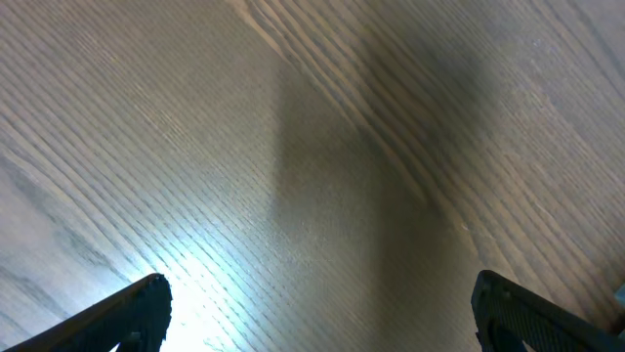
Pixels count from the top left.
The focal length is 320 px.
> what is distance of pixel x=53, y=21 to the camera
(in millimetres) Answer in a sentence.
The camera is 219mm from pixel x=53, y=21.
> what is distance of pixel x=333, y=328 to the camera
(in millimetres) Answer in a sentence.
The camera is 234mm from pixel x=333, y=328.
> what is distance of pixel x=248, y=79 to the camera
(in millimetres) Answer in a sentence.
The camera is 236mm from pixel x=248, y=79.
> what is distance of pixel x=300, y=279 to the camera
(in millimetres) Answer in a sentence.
The camera is 233mm from pixel x=300, y=279.
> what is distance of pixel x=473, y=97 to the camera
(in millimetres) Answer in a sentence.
The camera is 260mm from pixel x=473, y=97.
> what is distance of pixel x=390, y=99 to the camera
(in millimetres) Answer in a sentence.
The camera is 250mm from pixel x=390, y=99.
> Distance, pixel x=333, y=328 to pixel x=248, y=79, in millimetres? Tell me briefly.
Looks like 195mm.
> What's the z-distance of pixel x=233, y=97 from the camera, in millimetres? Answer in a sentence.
The depth is 234mm.
